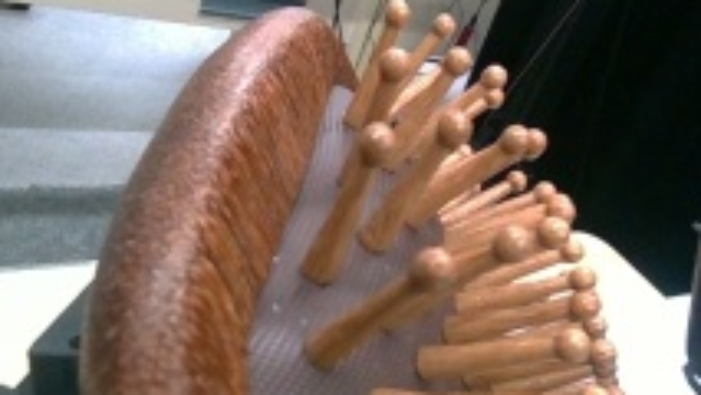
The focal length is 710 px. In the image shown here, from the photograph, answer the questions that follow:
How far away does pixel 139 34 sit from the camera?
78.73 inches

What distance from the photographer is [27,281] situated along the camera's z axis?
1.109ft

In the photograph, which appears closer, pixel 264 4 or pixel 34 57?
pixel 264 4

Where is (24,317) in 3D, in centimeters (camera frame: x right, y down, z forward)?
(-14.3, 5.3, 31.9)

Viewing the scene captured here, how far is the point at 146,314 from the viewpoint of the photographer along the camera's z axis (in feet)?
0.203

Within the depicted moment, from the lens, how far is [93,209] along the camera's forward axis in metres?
1.359

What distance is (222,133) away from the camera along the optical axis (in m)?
0.076

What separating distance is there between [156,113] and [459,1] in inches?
29.47

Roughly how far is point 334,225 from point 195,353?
0.107 ft

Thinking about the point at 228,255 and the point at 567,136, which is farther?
the point at 567,136

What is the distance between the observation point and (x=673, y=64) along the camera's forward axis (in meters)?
1.344

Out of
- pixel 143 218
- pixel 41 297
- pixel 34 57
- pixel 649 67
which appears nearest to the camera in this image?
pixel 143 218

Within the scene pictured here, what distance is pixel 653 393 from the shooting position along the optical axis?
39.8 centimetres

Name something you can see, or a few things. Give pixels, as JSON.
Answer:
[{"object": "knobbed pins", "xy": [475, 367]}]

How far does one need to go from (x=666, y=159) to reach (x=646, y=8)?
11.46 inches

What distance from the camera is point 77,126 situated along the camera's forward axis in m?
1.554

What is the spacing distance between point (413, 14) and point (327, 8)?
0.683ft

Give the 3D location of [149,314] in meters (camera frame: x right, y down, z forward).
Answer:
(-0.017, 0.010, 0.062)
